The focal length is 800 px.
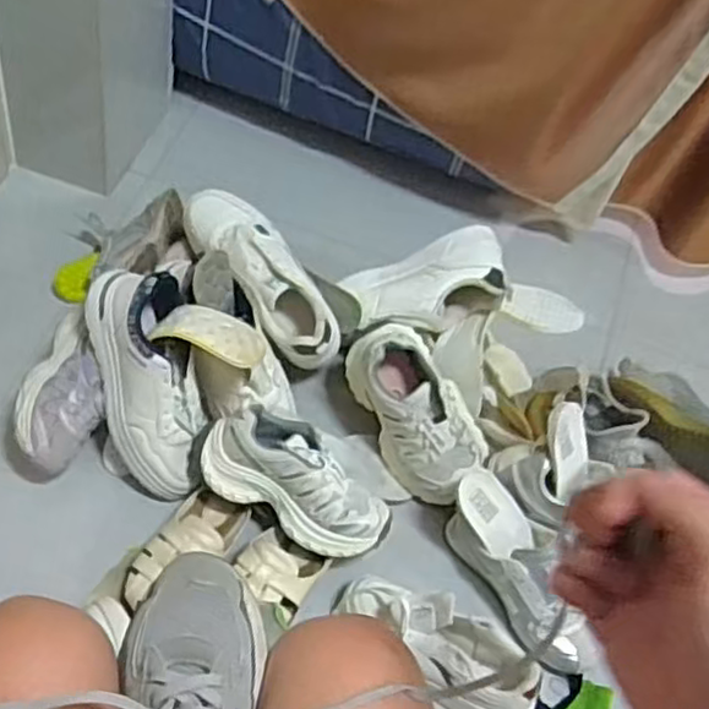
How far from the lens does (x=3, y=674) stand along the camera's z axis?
423 mm

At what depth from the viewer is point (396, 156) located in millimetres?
1609

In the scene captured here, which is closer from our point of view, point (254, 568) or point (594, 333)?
point (254, 568)

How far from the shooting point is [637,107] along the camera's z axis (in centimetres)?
135.8

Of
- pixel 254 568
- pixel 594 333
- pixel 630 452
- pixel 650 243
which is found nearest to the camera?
pixel 254 568

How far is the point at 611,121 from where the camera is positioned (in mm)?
1376

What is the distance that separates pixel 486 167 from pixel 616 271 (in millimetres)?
312

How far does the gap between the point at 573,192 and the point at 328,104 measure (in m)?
0.428

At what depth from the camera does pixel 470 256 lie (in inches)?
48.42

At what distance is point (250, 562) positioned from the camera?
38.08 inches

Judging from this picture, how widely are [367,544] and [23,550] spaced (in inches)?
17.97

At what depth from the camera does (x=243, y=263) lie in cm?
115.3

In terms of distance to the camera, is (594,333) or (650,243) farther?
(650,243)

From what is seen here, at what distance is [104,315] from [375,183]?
0.728 metres

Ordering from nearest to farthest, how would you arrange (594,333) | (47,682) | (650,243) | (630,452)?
(47,682), (630,452), (594,333), (650,243)

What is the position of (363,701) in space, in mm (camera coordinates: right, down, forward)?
(6, 208, 460)

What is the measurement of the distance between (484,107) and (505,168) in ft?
0.374

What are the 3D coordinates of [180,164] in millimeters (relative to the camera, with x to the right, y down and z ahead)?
(-328, -327, 1538)

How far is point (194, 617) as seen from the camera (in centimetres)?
48.3

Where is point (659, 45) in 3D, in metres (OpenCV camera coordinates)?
(0.377, -0.377, 1.293)

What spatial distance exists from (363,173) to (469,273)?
1.616 feet

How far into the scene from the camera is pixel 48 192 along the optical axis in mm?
1402
